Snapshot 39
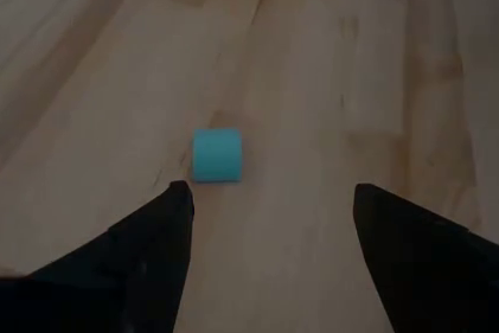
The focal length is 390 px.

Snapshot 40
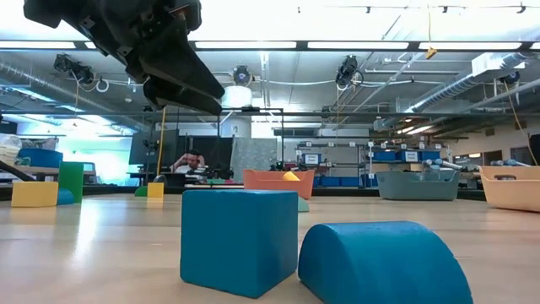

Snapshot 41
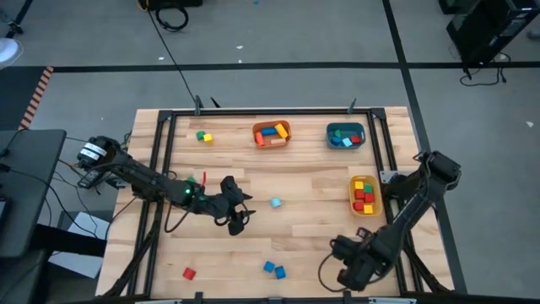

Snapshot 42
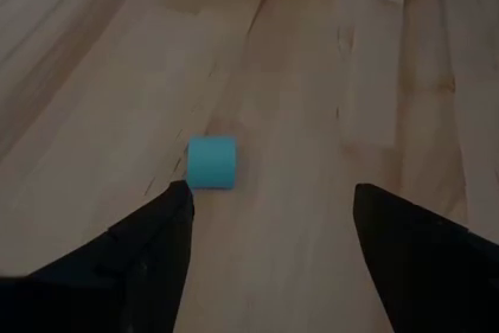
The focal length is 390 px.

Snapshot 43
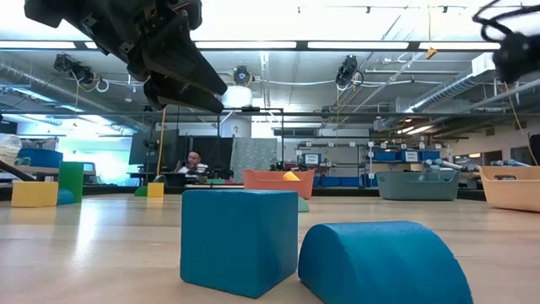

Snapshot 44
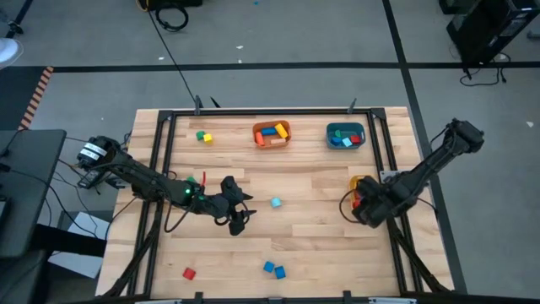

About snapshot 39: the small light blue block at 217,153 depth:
23.3 cm.
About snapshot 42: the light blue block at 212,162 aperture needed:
2.9 cm.
